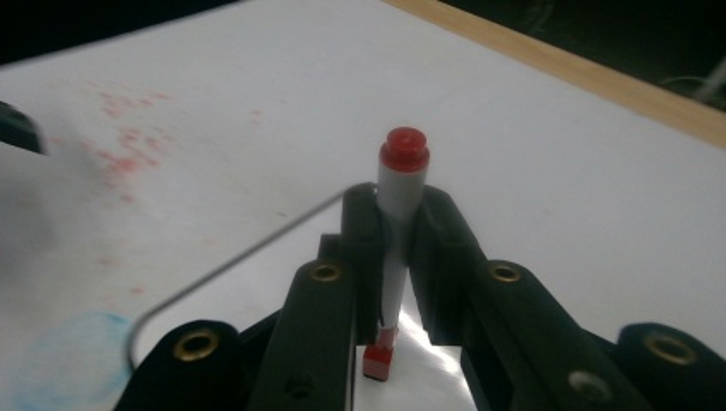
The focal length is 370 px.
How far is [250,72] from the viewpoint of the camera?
1.056 feet

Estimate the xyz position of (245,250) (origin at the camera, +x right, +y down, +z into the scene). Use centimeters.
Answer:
(-6.4, 2.5, 20.3)

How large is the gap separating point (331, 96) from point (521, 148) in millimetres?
152

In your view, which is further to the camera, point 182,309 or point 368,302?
point 182,309

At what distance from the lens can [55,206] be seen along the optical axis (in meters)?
0.221

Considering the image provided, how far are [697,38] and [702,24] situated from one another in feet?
0.131

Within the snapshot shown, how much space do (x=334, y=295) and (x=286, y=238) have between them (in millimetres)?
144

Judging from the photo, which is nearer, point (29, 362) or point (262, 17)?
point (29, 362)

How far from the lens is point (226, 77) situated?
12.46 inches

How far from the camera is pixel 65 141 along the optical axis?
10.15 inches

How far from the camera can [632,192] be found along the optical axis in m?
0.241

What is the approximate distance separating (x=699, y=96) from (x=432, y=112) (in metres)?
1.444

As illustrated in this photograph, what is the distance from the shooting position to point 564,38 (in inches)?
61.43

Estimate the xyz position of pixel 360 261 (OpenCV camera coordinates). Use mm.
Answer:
(0, 12, 78)

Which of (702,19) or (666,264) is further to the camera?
(702,19)

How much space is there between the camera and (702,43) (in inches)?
47.49

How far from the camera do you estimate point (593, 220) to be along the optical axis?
22.5 centimetres
